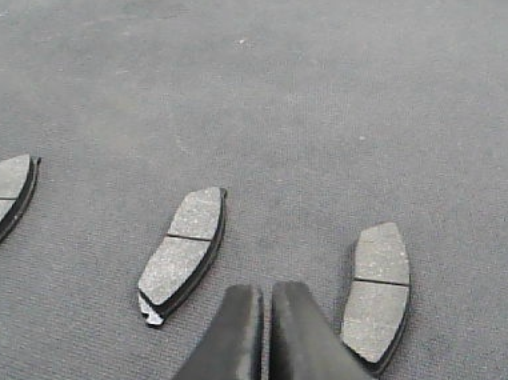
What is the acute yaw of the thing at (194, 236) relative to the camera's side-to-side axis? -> 72°
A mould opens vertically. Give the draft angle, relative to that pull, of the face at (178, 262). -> 86°
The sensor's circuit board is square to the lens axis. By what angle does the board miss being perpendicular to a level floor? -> 44°
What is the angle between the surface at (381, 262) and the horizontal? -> 2°
